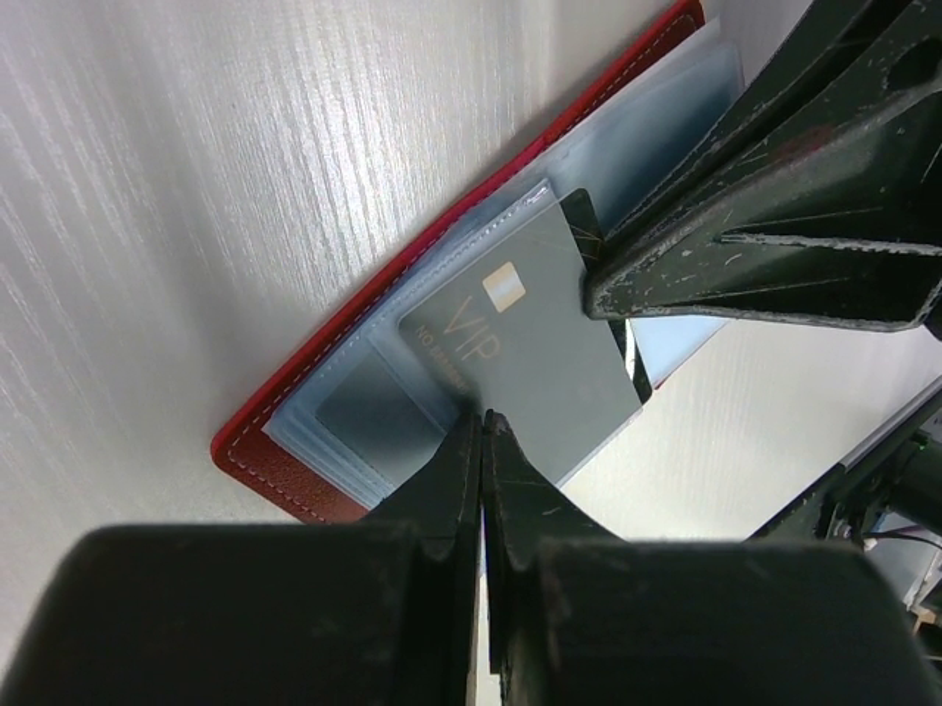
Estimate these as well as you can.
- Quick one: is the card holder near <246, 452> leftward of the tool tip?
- Yep
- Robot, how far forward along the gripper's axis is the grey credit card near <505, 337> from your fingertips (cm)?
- 1.5cm.
